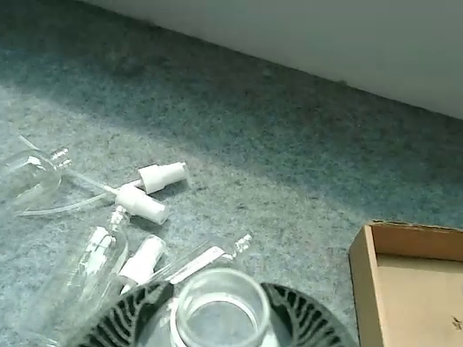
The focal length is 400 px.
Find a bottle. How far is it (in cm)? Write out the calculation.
Position in the image: (73, 295)
Edges: (42, 342), (126, 212)
Size in the image = √((126 - 42)² + (342 - 212)²) = 155 px
Real size ≈ 11.0 cm
Depth = focal length × real size / size in the image = 400 × 11.0 / 155 = 28.4 cm
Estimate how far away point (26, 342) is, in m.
0.28
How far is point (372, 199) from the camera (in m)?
0.38
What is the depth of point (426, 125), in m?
0.44
